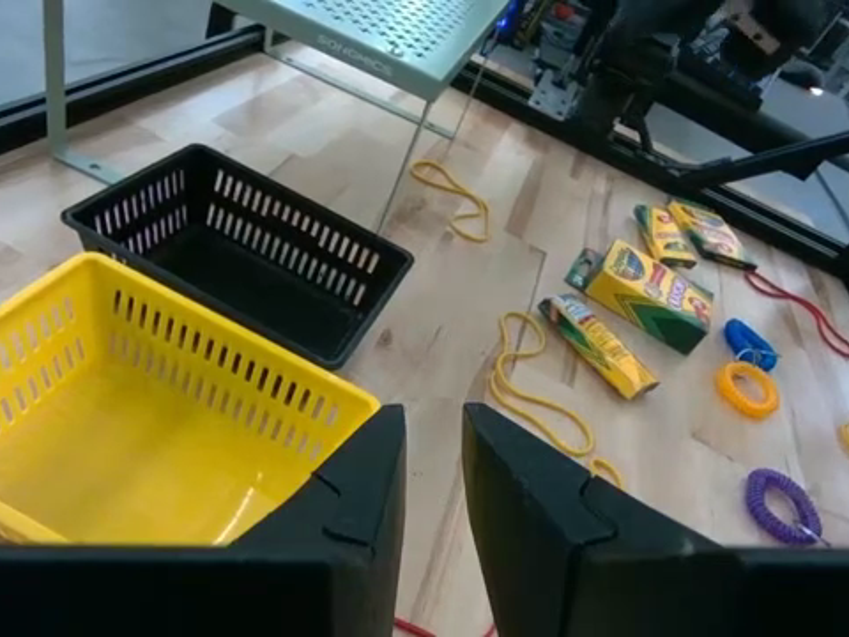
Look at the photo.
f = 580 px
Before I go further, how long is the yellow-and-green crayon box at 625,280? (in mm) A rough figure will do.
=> I'd guess 124 millimeters.
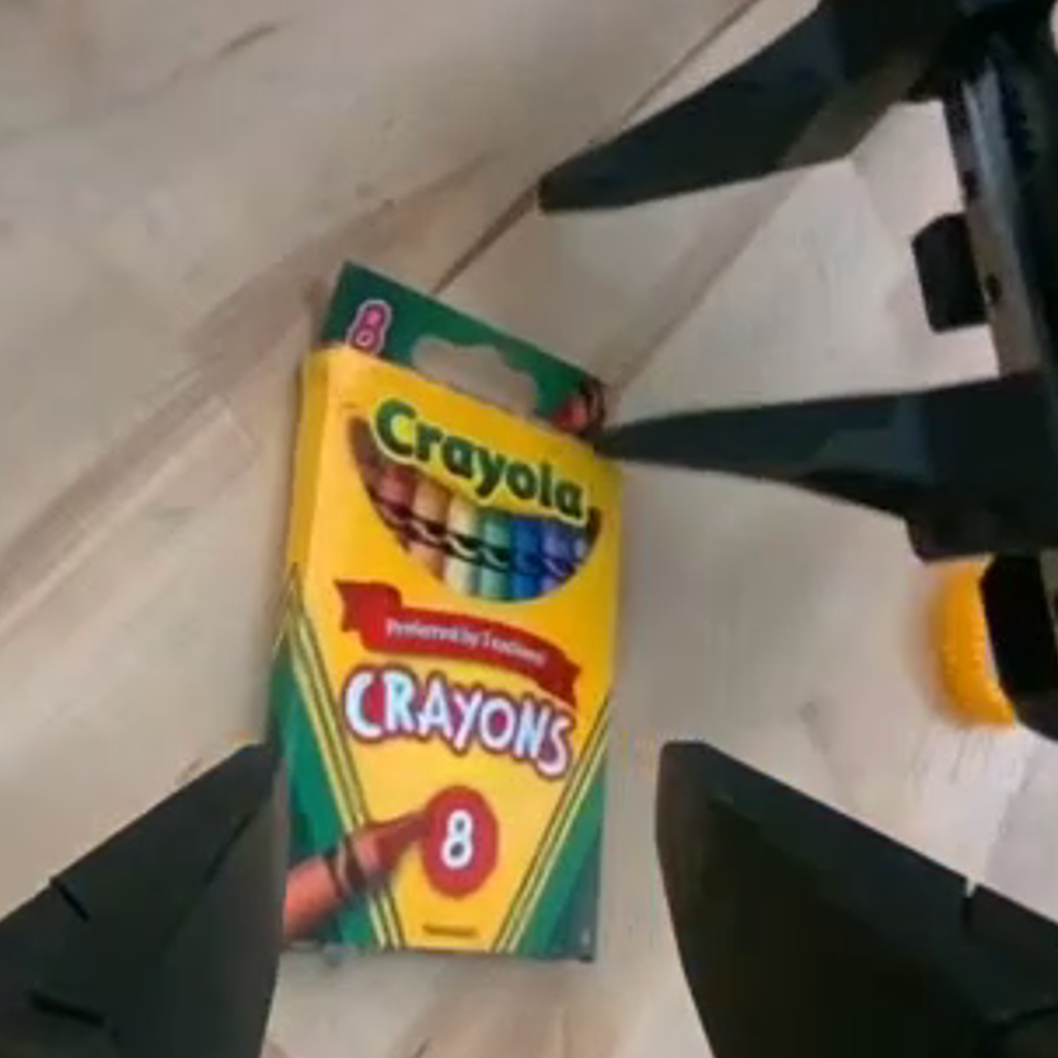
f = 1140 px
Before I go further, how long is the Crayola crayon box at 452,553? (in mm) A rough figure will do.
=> I'd guess 114 millimeters.
